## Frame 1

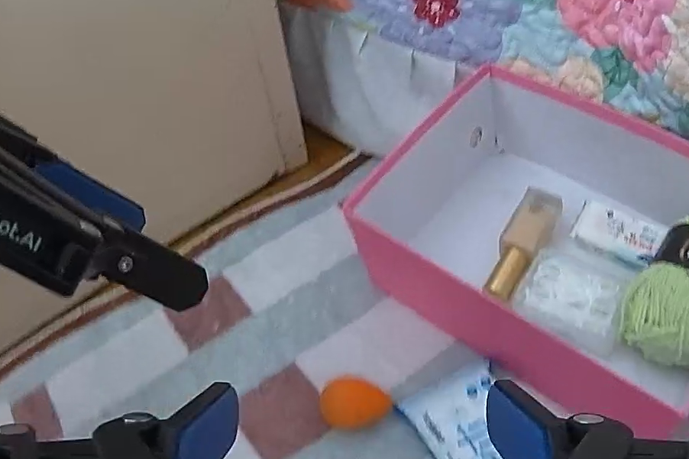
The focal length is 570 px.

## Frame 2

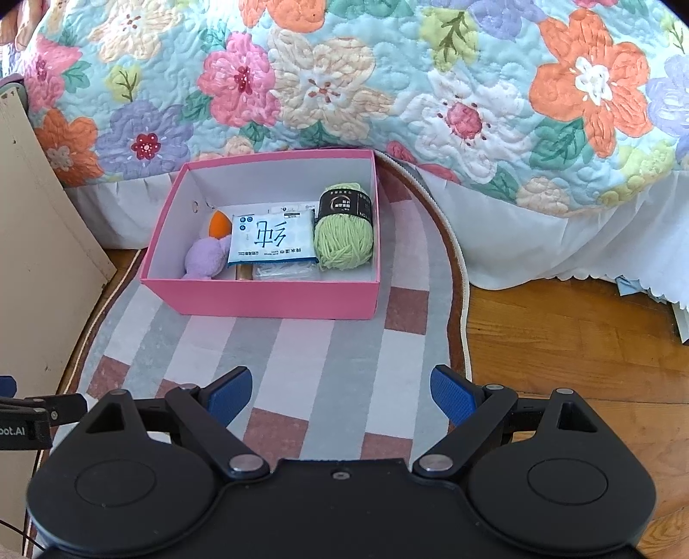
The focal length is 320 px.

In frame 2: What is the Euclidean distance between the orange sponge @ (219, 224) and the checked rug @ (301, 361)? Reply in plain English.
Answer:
Around 229 mm.
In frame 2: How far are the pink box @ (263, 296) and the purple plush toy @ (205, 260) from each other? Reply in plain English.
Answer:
Around 118 mm.
